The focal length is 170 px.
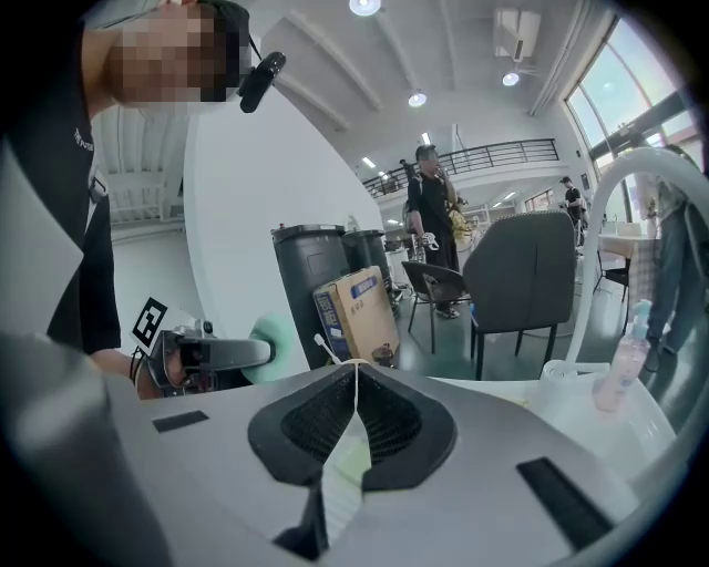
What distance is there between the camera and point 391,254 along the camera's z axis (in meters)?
3.154

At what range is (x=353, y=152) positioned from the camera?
190.75 inches

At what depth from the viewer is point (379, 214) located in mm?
4054

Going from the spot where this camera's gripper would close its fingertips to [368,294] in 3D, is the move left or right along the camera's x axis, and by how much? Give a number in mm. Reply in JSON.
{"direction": "right", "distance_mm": 83}

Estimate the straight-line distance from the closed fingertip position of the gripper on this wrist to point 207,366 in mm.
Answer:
141

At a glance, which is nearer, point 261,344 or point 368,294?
point 261,344

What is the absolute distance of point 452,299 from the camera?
42.27 inches

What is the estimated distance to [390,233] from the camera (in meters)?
5.115

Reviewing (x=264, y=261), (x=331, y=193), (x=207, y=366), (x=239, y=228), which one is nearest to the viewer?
(x=207, y=366)

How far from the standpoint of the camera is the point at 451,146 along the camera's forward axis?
163.15 inches

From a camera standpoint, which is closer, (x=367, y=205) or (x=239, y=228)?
(x=239, y=228)

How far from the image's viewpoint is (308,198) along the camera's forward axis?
75.10 inches

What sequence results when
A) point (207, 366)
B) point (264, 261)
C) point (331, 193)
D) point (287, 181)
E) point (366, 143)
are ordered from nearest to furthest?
point (207, 366)
point (264, 261)
point (287, 181)
point (331, 193)
point (366, 143)

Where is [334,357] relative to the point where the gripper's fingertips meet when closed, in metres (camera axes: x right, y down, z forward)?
(-0.043, 0.115, 0.250)

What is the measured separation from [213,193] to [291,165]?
178.1cm

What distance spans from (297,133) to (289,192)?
1.062 metres

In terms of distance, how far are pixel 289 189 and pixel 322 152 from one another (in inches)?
49.04

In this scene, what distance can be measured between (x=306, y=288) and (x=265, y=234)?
41.5 centimetres

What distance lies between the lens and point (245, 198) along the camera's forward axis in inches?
17.64

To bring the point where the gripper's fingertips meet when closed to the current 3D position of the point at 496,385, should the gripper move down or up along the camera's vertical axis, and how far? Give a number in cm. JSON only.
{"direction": "down", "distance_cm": 14.0}

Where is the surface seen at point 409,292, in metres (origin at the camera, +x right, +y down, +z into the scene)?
(0.870, 0.167, 2.664)

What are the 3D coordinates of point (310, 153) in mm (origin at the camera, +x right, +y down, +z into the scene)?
(-649, -1855, 2010)

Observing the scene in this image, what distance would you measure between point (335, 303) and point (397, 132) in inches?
238.49

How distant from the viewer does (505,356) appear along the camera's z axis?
81.6cm

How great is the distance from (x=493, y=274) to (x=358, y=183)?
11.401ft

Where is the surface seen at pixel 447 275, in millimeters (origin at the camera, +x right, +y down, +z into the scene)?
(589, -49, 1008)
